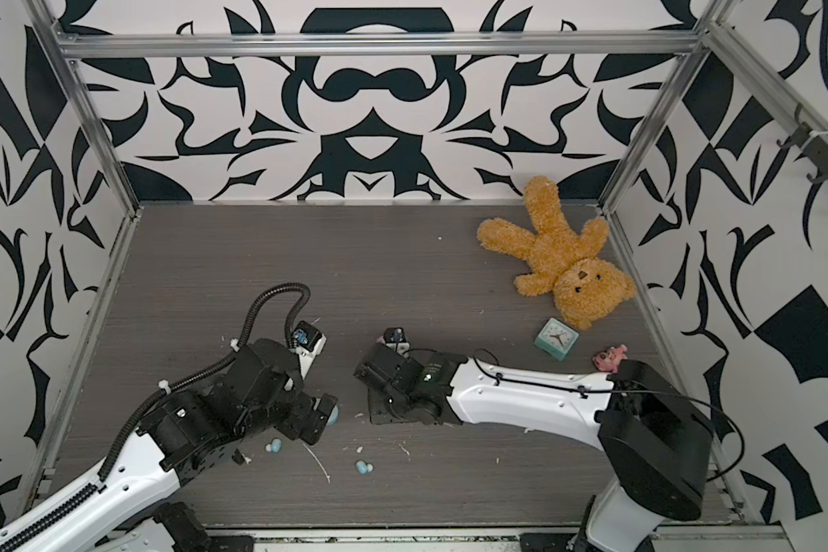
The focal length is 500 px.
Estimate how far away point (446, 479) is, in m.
0.837
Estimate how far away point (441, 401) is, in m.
0.596
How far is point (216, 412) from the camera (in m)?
0.566
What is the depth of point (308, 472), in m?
0.848
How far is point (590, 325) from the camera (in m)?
1.015
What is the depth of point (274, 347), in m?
0.593
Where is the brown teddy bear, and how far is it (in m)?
(588, 287), 0.981 m
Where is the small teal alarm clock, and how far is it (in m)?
(555, 336), 0.991 m
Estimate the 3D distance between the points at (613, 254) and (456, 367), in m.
0.778
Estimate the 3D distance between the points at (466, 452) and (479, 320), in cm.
27.4
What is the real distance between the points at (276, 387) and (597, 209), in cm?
103.6
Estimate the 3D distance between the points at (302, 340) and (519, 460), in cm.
46.6
